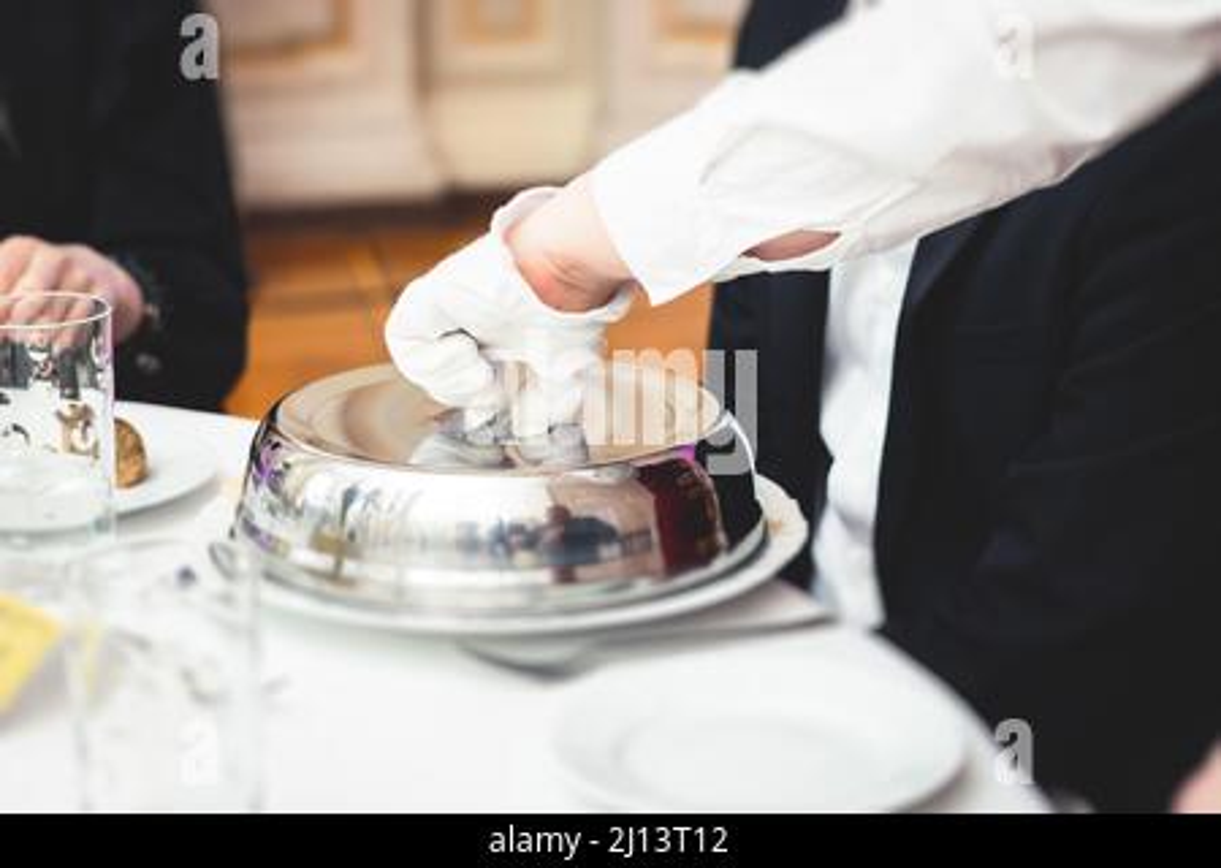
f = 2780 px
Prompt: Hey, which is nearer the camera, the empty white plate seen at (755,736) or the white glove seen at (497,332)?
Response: It looks like the empty white plate is nearer.

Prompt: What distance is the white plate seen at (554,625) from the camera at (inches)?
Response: 49 inches from the camera.

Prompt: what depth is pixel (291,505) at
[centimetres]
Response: Looks like 132 centimetres.

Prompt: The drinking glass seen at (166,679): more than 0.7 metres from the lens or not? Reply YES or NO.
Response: YES

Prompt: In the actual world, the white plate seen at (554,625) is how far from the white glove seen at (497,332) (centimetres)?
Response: roughly 21 centimetres

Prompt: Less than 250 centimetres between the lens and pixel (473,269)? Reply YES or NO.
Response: YES

